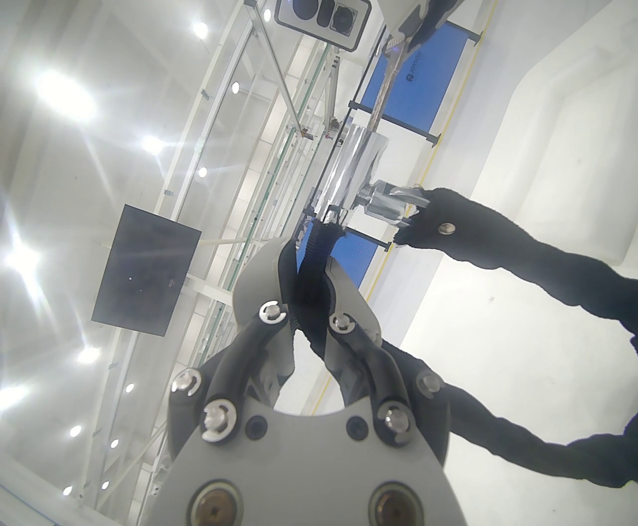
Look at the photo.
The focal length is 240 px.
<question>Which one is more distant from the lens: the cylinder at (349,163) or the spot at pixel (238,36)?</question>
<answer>spot at pixel (238,36)</answer>
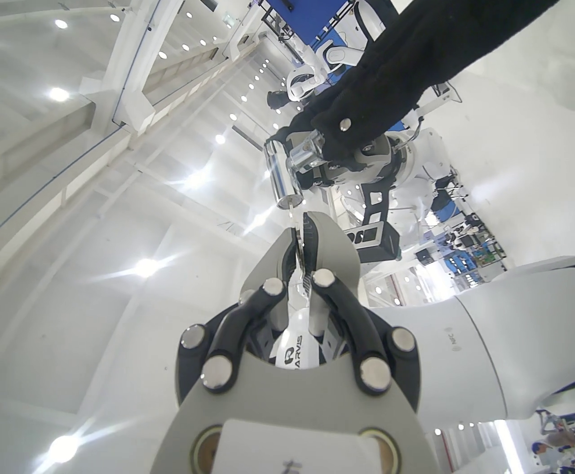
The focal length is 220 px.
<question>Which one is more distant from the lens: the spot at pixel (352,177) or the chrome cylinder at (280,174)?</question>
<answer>spot at pixel (352,177)</answer>
